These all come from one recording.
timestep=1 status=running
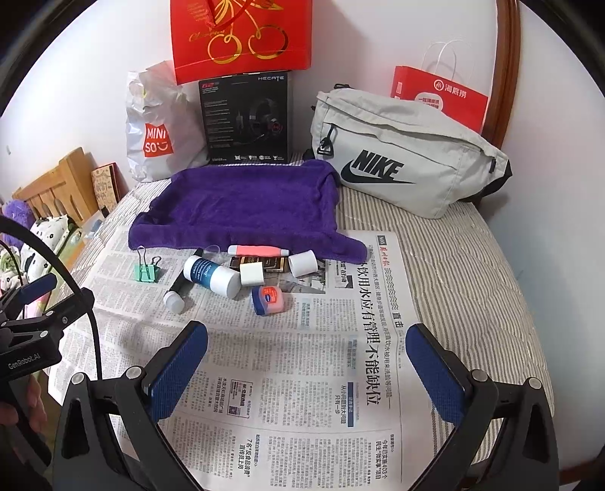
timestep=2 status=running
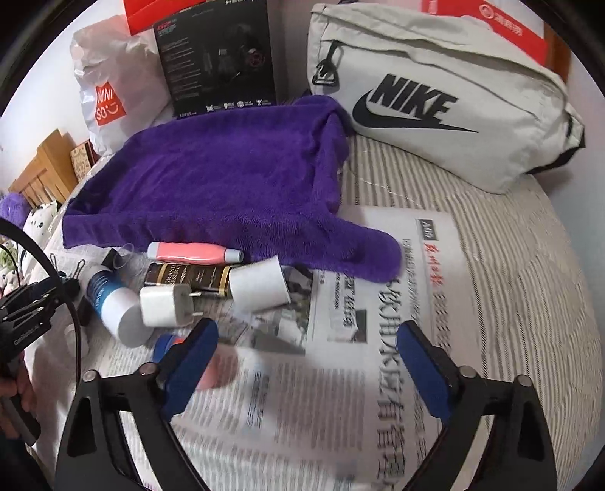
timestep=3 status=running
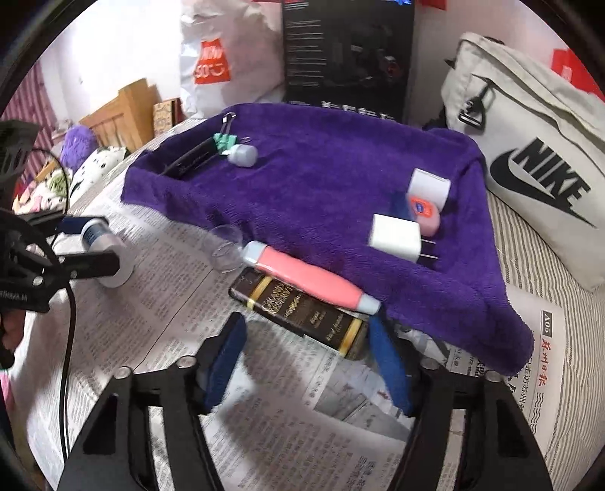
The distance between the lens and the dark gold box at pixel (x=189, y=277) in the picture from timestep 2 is fifteen centimetres.
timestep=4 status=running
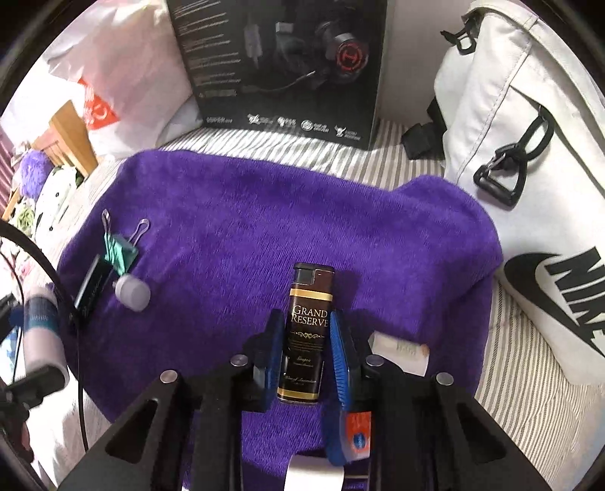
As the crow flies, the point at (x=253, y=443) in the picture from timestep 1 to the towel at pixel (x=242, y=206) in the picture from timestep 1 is thirty-seven centimetres.
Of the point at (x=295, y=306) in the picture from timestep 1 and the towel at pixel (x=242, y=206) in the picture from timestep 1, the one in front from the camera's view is the point at (x=295, y=306) in the picture from timestep 1.
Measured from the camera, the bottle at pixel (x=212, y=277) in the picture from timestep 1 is twenty-seven centimetres away.
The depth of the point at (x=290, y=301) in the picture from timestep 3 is twelve centimetres.
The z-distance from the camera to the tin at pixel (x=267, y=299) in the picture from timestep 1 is twenty-six centimetres.
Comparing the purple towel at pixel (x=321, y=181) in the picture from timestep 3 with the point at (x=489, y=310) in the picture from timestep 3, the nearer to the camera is the point at (x=489, y=310) in the picture from timestep 3.
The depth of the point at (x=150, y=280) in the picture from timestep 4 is fifteen centimetres.
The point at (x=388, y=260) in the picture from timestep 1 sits thirty-three centimetres from the camera.
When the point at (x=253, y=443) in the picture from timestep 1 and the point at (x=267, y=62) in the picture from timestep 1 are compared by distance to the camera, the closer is the point at (x=253, y=443) in the picture from timestep 1.
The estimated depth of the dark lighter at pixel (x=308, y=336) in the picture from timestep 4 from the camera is twelve centimetres.
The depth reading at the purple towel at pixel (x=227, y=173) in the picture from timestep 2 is twenty-three centimetres.
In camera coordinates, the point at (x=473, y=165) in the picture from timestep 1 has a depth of thirty-two centimetres.
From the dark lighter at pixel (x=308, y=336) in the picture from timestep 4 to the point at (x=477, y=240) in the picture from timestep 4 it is twelve centimetres.
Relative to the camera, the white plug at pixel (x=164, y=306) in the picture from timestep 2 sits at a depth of twelve centimetres.
